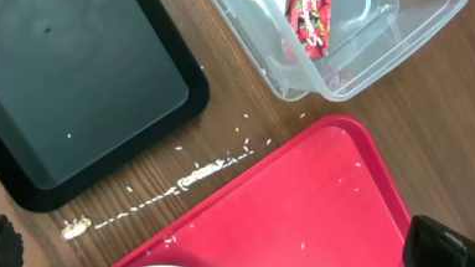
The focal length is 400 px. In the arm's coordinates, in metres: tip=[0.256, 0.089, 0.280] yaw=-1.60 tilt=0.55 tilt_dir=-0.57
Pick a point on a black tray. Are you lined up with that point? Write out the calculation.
Black tray: pixel (29, 20)
Where the gripper would land: (116, 131)
Error right in the picture ≈ -0.076 m
Error up in the picture ≈ 0.099 m
Picture right, in the arm's axes = (cos(yaw), sin(yaw)) = (cos(-1.60), sin(-1.60)) = (-0.029, -1.000)
Picture up, in the arm's axes = (-sin(yaw), cos(yaw)) = (1.000, -0.029)
Move = error right × picture right + error up × picture up = -0.076 × (-0.029, -1.000) + 0.099 × (1.000, -0.029) = (0.101, 0.073) m
Goal = tip + move = (0.256, 0.089) + (0.101, 0.073) = (0.357, 0.162) m
Distance to move = √(0.101² + 0.073²) = 0.125 m
Lined up (within 0.02 m)? 0.125 ≥ 0.02, so no
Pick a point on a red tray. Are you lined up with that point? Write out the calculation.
Red tray: pixel (293, 236)
Where the gripper would land: (116, 131)
Error right in the picture ≈ 0.185 m
Error up in the picture ≈ -0.117 m
Picture right, in the arm's axes = (cos(yaw), sin(yaw)) = (cos(-1.60), sin(-1.60)) = (-0.029, -1.000)
Picture up, in the arm's axes = (-sin(yaw), cos(yaw)) = (1.000, -0.029)
Move = error right × picture right + error up × picture up = 0.185 × (-0.029, -1.000) + (-0.117) × (1.000, -0.029) = (-0.122, -0.182) m
Goal = tip + move = (0.256, 0.089) + (-0.122, -0.182) = (0.134, -0.093) m
Distance to move = √((-0.122)² + (-0.182)²) = 0.219 m
Lined up (within 0.02 m)? 0.219 ≥ 0.02, so no
